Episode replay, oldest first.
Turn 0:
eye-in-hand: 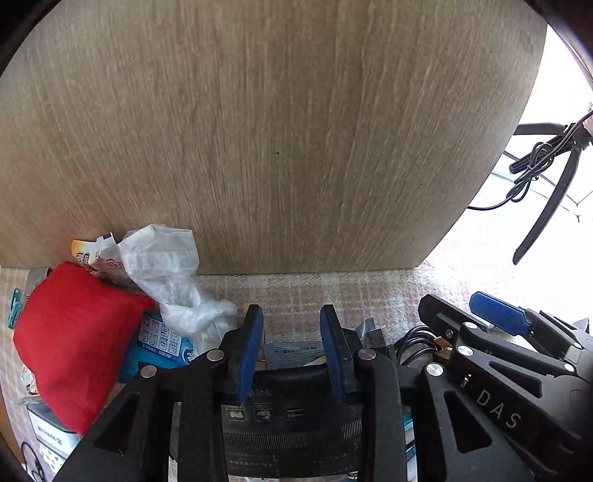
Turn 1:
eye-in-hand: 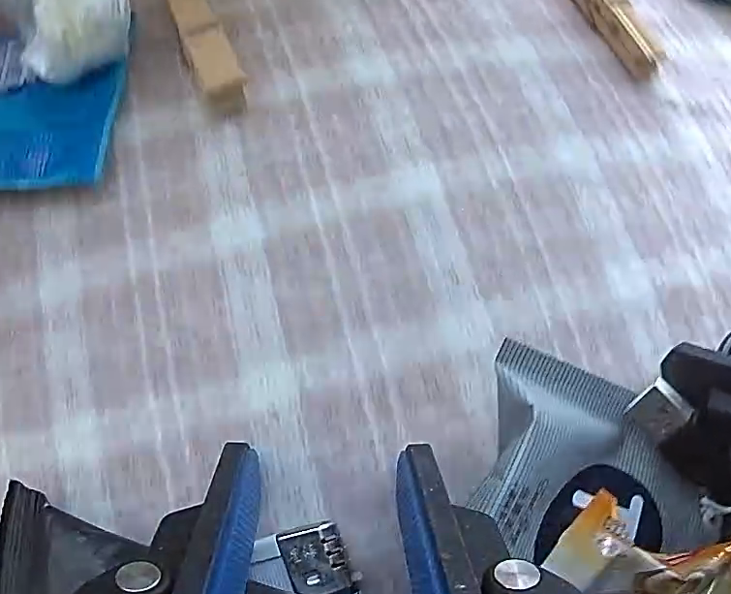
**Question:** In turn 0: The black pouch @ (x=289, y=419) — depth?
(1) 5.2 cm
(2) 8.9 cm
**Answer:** (2) 8.9 cm

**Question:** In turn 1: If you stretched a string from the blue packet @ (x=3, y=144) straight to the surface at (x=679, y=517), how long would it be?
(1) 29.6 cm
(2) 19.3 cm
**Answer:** (2) 19.3 cm

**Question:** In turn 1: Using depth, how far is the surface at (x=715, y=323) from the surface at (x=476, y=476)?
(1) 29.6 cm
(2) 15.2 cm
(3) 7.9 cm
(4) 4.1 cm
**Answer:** (3) 7.9 cm

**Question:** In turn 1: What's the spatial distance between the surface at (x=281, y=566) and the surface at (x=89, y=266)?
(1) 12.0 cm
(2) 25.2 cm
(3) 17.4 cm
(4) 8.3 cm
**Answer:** (4) 8.3 cm

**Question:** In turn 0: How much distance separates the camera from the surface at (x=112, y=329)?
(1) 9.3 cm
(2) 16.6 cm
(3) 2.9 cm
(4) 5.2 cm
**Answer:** (1) 9.3 cm

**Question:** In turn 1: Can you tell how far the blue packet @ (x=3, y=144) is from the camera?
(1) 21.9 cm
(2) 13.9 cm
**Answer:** (2) 13.9 cm

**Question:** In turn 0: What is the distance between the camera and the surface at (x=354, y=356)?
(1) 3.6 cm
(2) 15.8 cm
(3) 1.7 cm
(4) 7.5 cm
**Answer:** (4) 7.5 cm

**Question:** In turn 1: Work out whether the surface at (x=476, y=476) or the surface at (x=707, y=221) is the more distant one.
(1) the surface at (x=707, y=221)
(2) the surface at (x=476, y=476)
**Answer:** (1) the surface at (x=707, y=221)

